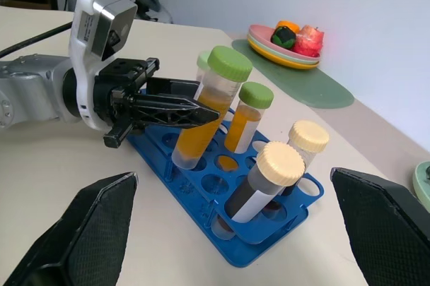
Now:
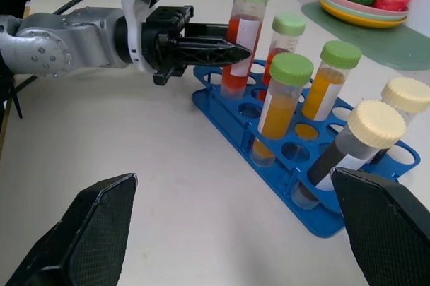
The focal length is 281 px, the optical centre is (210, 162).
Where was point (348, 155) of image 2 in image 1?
[258, 190]
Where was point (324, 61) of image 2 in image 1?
[242, 100]
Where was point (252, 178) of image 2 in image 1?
[174, 208]
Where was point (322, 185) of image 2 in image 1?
[238, 217]
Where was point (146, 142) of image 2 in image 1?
[63, 169]
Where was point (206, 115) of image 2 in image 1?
[132, 143]
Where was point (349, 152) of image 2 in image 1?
[259, 188]
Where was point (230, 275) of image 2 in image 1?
out of view
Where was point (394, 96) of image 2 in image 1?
[297, 137]
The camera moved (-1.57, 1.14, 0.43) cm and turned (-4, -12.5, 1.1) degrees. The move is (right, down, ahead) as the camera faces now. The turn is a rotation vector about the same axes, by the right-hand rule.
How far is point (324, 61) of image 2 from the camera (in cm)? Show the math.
In image 1: (242, 100)
Lens distortion: small
Without the rotation = (242, 100) rotated by (4, 12.5, -1.1) degrees = (306, 74)
Shift in x = 306 − 324 = -18 px
Pixels from centre = 306 − 210 = 96 px
Depth = (focal length × move right − pixels from centre × move ahead) / shift = (281 × (-1.57) − 96 × 0.43) / (-18) = (-441.17 − 41.28) / (-18) = -482.45 / (-18) = 26.8 cm
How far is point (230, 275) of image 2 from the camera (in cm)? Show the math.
In image 1: out of view, so can't triangulate
Estimated depth ≈ 22.1 cm
